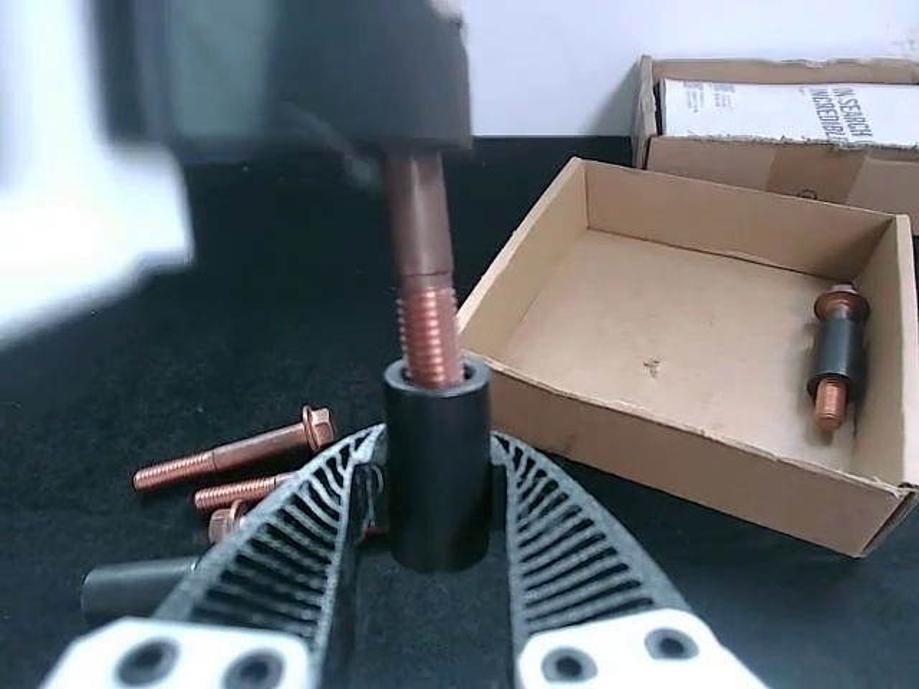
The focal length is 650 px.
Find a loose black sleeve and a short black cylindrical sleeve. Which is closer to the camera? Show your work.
Loose black sleeve: at (138, 587), depth: about 21.0 cm
Short black cylindrical sleeve: at (437, 467), depth: about 11.0 cm
Comparison: 11.0 < 21.0
Closer to the camera: short black cylindrical sleeve
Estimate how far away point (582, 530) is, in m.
0.10
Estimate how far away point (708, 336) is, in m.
0.29
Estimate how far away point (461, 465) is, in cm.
11.1
